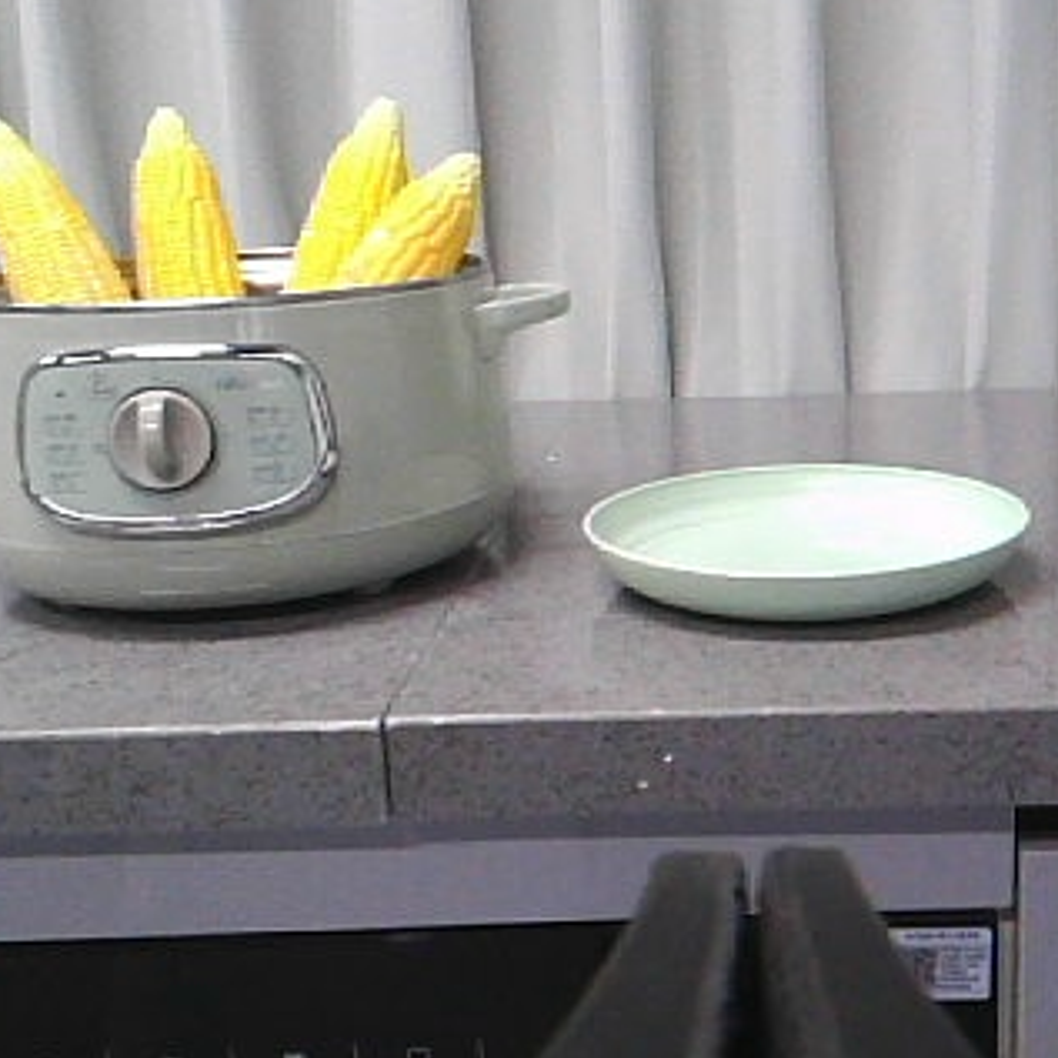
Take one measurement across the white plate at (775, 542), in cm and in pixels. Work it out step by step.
Real size: about 18.9 cm
Endpoints: (592, 542), (1016, 542)
Size in the image = 1016 - 592 = 424 px
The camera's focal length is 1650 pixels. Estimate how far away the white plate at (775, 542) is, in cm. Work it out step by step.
Distance from the camera = focal length * real size / size in the image = 1650 * 18.9 / 424 = 73.5 cm
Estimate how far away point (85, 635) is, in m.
0.688
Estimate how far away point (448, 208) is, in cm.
78.8
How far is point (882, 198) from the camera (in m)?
1.180
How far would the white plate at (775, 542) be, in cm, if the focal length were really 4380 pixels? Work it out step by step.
Distance from the camera = focal length * real size / size in the image = 4380 * 18.9 / 424 = 195.2 cm
